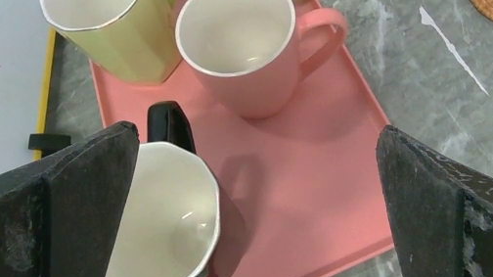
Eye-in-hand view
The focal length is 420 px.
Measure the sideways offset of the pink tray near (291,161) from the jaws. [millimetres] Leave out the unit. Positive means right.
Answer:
+21
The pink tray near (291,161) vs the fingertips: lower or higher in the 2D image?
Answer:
lower
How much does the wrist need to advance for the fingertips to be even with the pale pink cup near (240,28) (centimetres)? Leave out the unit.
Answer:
16.5
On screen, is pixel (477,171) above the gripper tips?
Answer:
nope
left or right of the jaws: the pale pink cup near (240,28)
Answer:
left
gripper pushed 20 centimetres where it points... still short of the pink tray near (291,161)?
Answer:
nope
